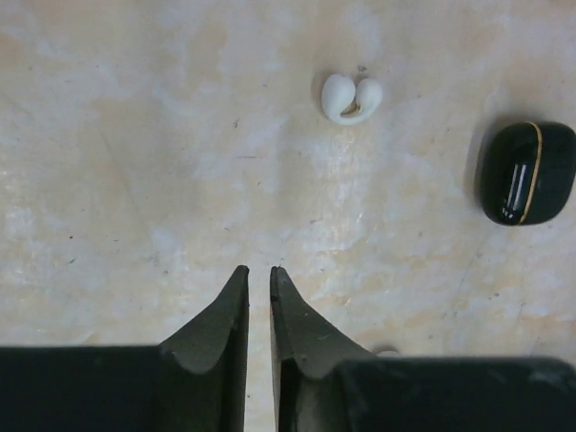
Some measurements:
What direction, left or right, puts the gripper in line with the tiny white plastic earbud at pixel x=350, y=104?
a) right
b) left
a
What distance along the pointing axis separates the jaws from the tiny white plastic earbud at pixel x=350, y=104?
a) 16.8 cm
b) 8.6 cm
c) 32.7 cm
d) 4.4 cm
b
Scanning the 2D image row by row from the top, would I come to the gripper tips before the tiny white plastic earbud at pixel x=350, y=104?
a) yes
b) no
b
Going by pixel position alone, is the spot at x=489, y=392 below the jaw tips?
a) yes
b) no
a
